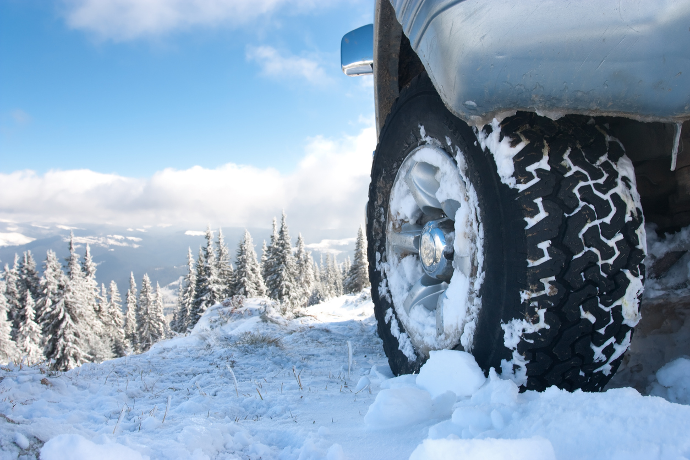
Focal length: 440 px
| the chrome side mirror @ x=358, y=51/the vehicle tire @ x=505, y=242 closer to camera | vehicle tire |
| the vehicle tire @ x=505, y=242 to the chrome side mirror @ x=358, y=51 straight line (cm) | 102.2 |
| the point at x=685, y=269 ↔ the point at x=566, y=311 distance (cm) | 38.6 |
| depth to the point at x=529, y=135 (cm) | 75.6 |
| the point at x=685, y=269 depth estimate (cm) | 91.3 |
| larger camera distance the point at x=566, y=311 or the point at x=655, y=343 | point at x=655, y=343 |
